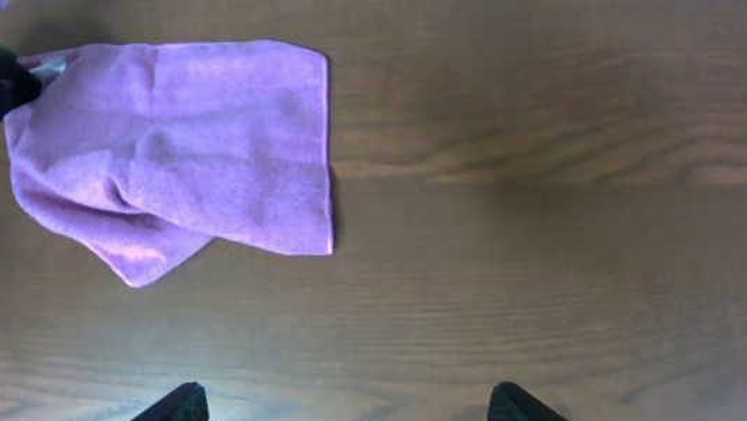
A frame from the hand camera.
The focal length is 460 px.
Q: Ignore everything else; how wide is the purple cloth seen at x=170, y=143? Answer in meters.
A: approx. 0.245 m
